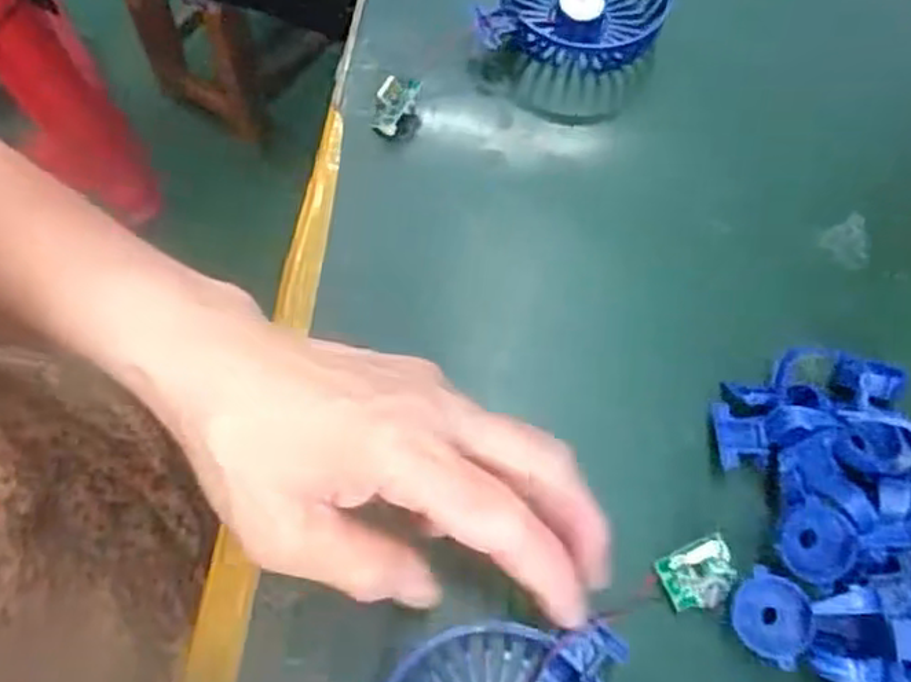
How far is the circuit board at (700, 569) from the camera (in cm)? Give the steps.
Opposite edges: (658, 589), (731, 554)
Physical span ≈ 3.3 cm
Span in the image = sqrt((731 - 658)^2 + (589 - 554)^2) = 81 px
Focal length ≈ 860 px
Distance = focal length * physical span / span in the image = 860 * 3.3 / 81 = 35.0 cm
